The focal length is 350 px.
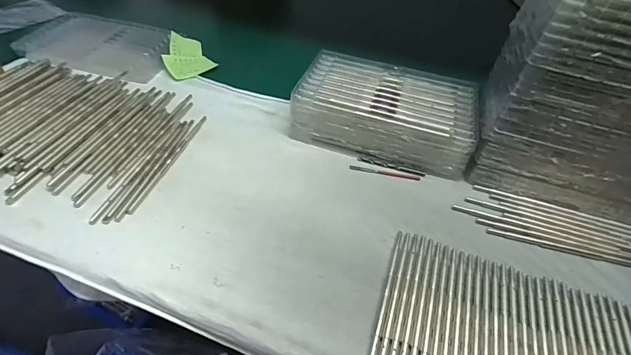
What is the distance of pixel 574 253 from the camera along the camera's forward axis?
45.1cm

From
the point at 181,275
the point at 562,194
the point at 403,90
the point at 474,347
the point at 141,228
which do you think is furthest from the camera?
the point at 403,90

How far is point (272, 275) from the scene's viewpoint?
0.41 m

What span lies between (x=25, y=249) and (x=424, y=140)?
20.64 inches

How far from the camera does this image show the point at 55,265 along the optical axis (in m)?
0.40

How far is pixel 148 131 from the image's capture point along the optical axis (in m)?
0.56

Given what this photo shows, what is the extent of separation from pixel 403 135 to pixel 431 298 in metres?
0.23

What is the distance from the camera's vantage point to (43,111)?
542 mm

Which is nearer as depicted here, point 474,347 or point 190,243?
point 474,347

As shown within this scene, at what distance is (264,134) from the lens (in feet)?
1.91

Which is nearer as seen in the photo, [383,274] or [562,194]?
[383,274]

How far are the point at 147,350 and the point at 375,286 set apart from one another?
0.57 metres

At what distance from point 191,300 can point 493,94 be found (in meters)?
0.50

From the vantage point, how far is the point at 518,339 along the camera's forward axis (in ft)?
1.21

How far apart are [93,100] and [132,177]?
0.611 ft

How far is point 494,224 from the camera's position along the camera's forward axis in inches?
18.92

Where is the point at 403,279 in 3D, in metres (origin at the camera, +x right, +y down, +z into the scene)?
(0.104, 0.120, 0.412)

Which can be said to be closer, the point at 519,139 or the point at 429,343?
the point at 429,343

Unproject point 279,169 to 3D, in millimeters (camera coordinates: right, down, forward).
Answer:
(-55, -12, 528)

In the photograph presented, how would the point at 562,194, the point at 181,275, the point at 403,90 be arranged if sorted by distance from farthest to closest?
the point at 403,90, the point at 562,194, the point at 181,275

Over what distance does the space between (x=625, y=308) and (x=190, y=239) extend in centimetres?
51.7

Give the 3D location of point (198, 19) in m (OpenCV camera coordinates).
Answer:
(-0.399, -0.537, 1.189)

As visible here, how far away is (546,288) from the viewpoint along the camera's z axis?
0.42 m
